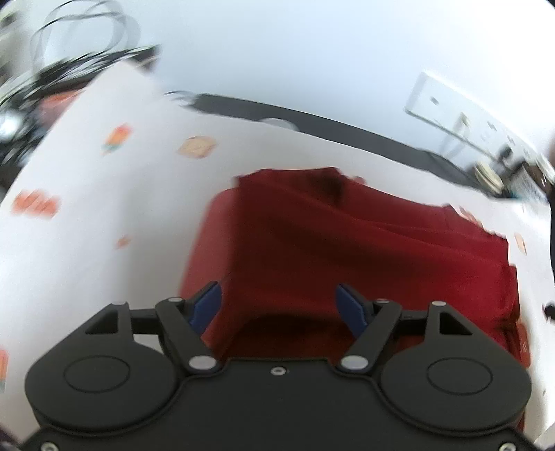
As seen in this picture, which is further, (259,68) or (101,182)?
(259,68)

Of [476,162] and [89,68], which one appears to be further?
[476,162]

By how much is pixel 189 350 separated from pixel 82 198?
0.27 m

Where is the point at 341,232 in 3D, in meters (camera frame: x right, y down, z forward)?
(0.069, 0.004, 0.272)

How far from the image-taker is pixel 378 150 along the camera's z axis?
17.54 inches

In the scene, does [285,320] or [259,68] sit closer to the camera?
[285,320]

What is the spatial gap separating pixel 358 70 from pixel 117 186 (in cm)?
43.1

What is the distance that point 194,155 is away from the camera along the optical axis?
1.069 ft

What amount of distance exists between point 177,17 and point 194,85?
6.09 inches

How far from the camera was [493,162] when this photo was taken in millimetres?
446

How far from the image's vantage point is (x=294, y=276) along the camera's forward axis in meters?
0.25

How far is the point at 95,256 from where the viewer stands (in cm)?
21.1

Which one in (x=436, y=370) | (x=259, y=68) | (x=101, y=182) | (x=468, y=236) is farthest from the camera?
(x=259, y=68)

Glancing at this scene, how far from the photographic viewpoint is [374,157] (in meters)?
0.42

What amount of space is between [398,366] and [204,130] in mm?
386

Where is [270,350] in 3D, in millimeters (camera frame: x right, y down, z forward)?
(-6, 102, 201)

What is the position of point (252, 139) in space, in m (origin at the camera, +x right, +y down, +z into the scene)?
(-0.038, -0.135, 0.372)

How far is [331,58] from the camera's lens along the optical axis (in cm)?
38.0

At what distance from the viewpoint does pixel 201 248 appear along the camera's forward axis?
24.9 cm

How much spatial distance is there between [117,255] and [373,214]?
0.29m

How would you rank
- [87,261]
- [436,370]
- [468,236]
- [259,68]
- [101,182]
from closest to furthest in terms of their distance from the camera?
[436,370]
[87,261]
[101,182]
[468,236]
[259,68]

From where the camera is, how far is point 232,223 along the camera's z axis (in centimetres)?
27.4

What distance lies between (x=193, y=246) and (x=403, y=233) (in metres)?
0.25
